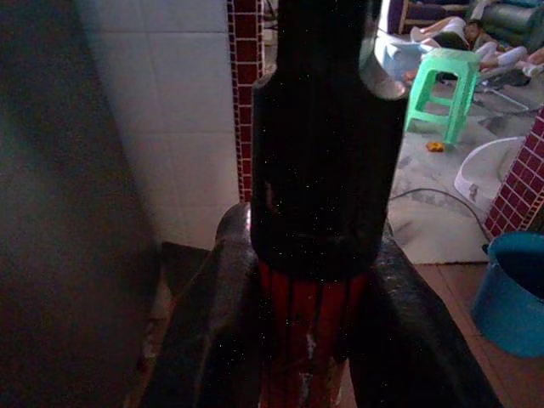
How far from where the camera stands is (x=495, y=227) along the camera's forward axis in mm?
1241

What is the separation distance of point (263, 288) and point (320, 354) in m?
0.019

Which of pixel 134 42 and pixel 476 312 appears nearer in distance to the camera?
pixel 134 42

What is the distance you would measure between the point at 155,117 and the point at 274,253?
87.9cm

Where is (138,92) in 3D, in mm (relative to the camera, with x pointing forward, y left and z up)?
(824, 321, 263)

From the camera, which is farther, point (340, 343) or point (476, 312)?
point (476, 312)

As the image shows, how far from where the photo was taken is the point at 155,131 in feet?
2.896

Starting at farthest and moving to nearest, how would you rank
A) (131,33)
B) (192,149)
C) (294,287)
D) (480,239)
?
(480,239) > (192,149) > (131,33) > (294,287)

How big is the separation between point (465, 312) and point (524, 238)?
10.62 inches

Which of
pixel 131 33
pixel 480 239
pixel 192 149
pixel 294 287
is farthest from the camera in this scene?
pixel 480 239

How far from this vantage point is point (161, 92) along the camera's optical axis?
0.821 metres

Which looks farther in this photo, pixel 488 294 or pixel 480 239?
pixel 480 239

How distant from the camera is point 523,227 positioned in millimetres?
1122

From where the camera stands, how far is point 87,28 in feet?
2.436

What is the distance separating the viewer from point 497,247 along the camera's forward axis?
3.052ft

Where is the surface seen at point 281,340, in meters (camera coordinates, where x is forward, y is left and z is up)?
(0.068, -0.002, -0.027)

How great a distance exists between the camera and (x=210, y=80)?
0.798 m

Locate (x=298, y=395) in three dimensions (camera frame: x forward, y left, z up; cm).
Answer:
(7.7, -0.6, -4.3)

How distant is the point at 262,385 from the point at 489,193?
1539mm

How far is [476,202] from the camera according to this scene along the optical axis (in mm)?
1383

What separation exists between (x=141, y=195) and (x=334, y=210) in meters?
1.025

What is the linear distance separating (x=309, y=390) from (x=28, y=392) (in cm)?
57.3

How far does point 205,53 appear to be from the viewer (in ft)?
2.508
